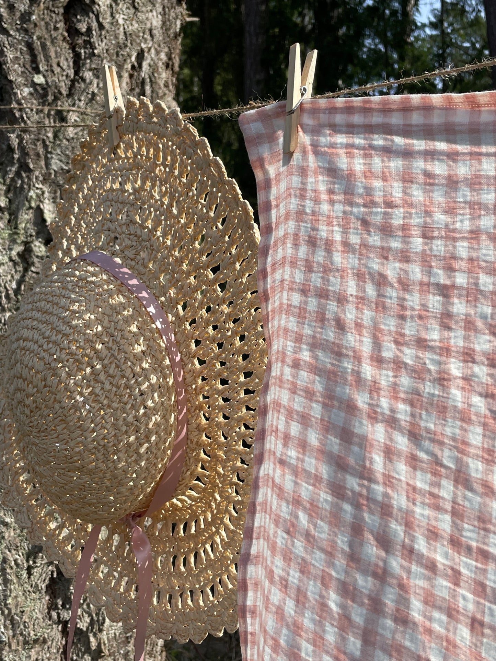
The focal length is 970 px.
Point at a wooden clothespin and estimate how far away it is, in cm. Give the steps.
Pixel: (297, 94)
Edges: (288, 153), (298, 44)
Span in the image = √((298 − 288)² + (153 − 44)²) = 109 px
Physical span ≈ 7.1 cm
Depth = focal length × physical span ÷ span in the image = 970 × 7.1 ÷ 109 = 63.2 cm
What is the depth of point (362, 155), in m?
0.600
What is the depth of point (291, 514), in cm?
59.5
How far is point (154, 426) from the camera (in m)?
0.708
